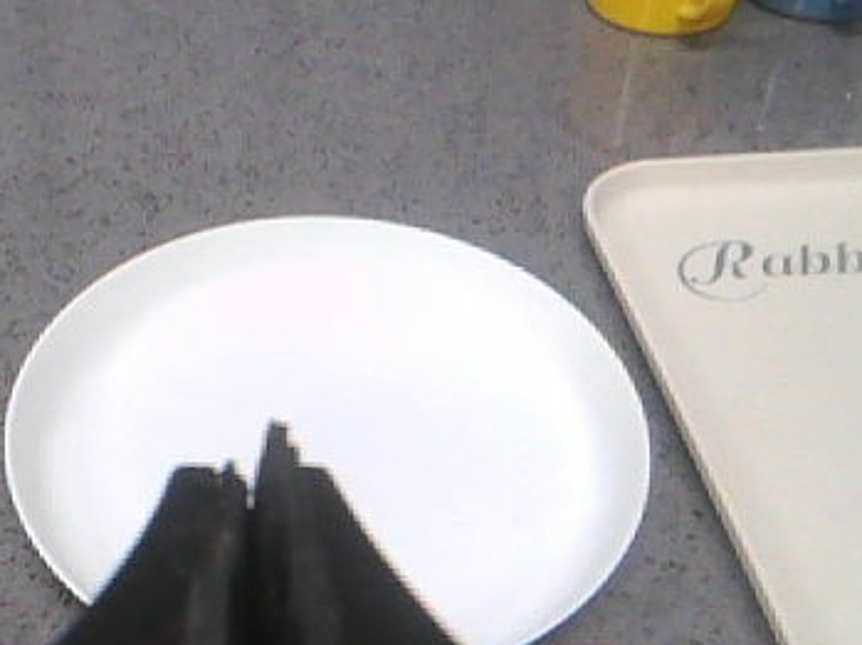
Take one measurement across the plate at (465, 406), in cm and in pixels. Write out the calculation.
Actual size ≈ 18.4 cm
Edges: (17, 377), (647, 474)
Size in the image = √((647 - 17)² + (474 - 377)²) = 637 px
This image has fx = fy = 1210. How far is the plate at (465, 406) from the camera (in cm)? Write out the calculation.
Distance from the camera = focal length · actual size / size in the image = 1210 · 18.4 / 637 = 35.0 cm
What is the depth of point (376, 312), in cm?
41.3
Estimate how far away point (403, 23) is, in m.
0.587
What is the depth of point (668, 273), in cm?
42.7
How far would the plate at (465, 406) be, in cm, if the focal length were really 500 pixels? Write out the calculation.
Distance from the camera = focal length · actual size / size in the image = 500 · 18.4 / 637 = 14.4 cm
